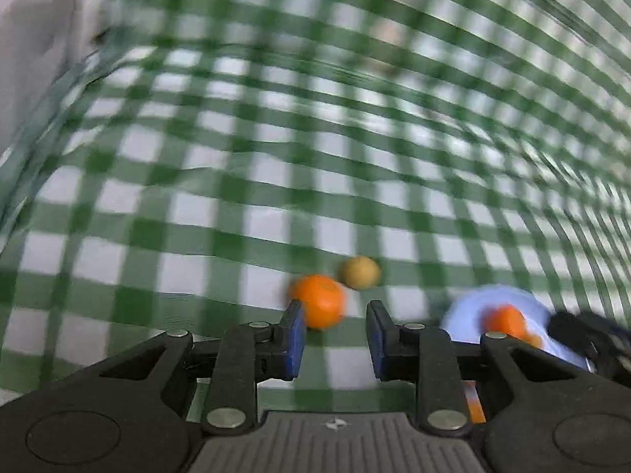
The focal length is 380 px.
Give an estimate of the distance between the small yellow-green fruit at (361,272) and the light blue plate at (462,319).
approx. 9.7 centimetres

I'm about to grab the small yellow-green fruit. How wide is it?
approx. 3.0 centimetres

